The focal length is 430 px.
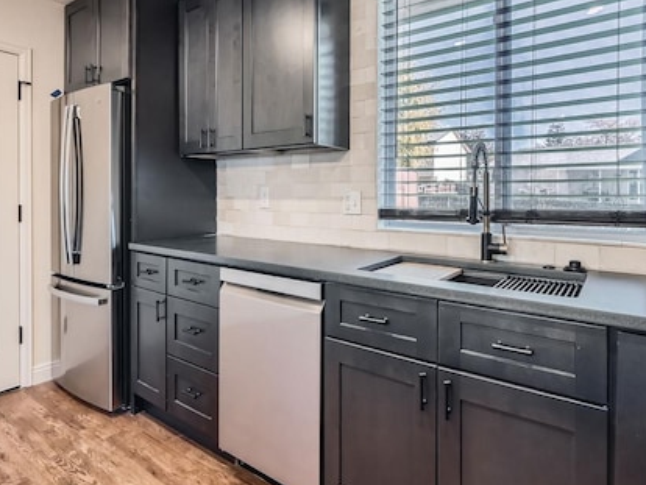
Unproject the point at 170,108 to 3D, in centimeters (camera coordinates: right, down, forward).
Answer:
(-94, -85, 267)

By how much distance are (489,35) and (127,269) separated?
2.30 meters

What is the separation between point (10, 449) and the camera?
7.59 feet

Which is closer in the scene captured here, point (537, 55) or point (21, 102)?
point (537, 55)

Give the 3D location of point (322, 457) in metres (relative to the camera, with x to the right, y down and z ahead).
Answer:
(0.00, 0.82, 1.76)

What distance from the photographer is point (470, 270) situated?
1.85 meters

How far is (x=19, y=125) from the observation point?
9.26 ft

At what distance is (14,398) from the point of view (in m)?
2.89

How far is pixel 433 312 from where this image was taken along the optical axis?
55.4 inches

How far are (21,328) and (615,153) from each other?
138 inches

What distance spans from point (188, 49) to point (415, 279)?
6.85 feet

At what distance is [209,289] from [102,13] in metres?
1.92

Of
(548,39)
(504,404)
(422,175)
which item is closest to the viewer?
(504,404)

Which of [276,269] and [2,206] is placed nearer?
[276,269]

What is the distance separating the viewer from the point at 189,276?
223cm

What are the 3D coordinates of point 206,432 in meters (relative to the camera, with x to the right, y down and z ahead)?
(-0.56, 0.91, 2.23)

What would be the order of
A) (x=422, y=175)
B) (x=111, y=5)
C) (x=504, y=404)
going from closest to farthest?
(x=504, y=404), (x=422, y=175), (x=111, y=5)

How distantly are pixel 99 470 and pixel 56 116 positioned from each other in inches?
83.5

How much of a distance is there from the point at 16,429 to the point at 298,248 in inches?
71.1

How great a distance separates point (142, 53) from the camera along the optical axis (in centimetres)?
249

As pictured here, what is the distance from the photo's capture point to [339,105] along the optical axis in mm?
2228

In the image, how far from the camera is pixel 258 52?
225 cm

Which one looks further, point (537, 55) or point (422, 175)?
point (422, 175)
